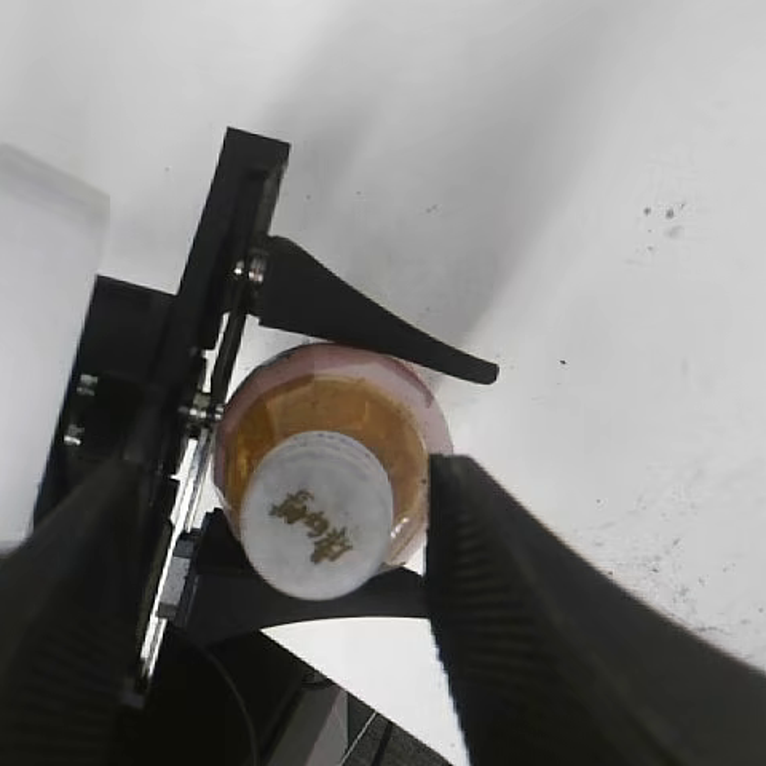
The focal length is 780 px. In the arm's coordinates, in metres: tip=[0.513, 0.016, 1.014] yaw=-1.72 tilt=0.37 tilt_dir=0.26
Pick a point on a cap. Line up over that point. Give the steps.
Cap: pixel (321, 517)
Spot straight below the gripper: (305, 472)
Gap right in the image: about 0.003 m
Gap up in the image: about -0.009 m
Image right, in the arm's axes = (cos(yaw), sin(yaw)) = (cos(-1.72), sin(-1.72)) = (-0.149, -0.989)
Image up, in the arm's axes = (-sin(yaw), cos(yaw)) = (0.989, -0.149)
Move = gap right * image right + gap up * image up = 0.003 * (-0.149, -0.989) + (-0.009) * (0.989, -0.149) = (-0.009, -0.002) m
Target = tip + move = (0.513, 0.016) + (-0.009, -0.002) = (0.504, 0.014) m
Distance to move = sqrt((-0.009)^2 + (-0.002)^2) = 0.009 m
Lined up to begin with (within 0.02 m)? 0.009 < 0.02, so yes
